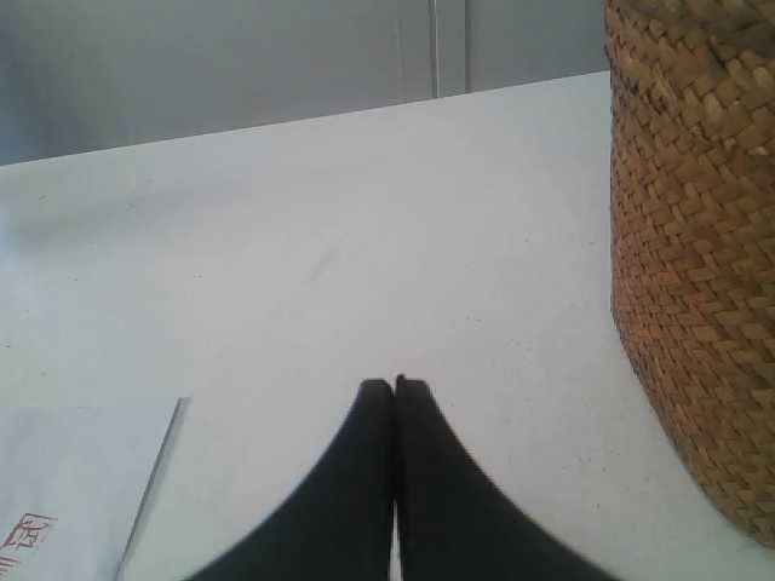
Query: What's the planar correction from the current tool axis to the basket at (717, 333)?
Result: right: 0.119 metres, down: 0.029 metres
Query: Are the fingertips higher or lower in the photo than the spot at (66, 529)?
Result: higher
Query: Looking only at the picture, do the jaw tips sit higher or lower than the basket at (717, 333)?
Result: lower
